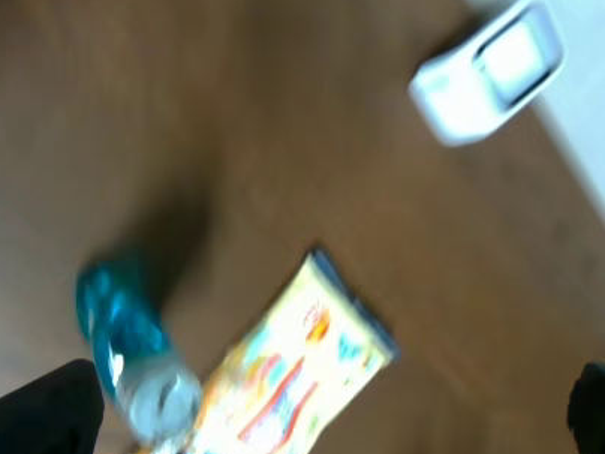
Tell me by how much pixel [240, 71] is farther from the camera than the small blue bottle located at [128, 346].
15.4 cm
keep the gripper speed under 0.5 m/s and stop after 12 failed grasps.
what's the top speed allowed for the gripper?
0.5 m/s
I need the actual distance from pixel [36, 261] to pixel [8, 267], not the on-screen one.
1.7 cm
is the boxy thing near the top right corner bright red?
no, it's white, with a darker outline around a panel on it.
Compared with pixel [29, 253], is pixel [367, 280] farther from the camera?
Yes
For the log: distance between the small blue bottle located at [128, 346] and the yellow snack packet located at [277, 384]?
17.5 cm
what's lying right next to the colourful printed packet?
a shiny teal bottle-like item is next to it on the brown surface.
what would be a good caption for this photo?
blurry view of small items on a brown surface
